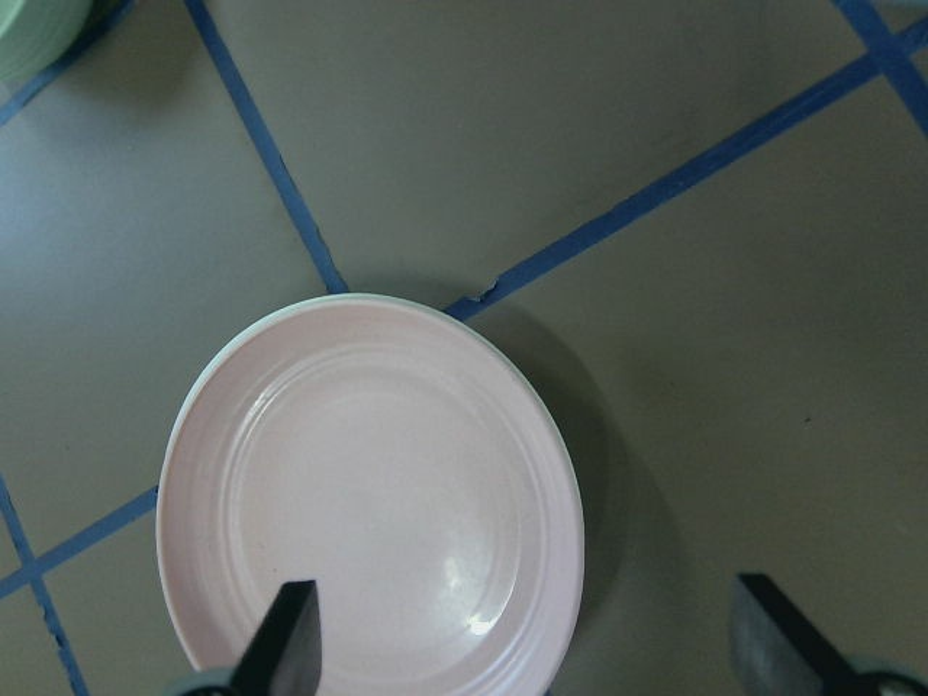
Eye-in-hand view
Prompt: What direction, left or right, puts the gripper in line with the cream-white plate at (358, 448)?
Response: left

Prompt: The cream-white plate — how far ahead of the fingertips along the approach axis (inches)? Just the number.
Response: 6.0

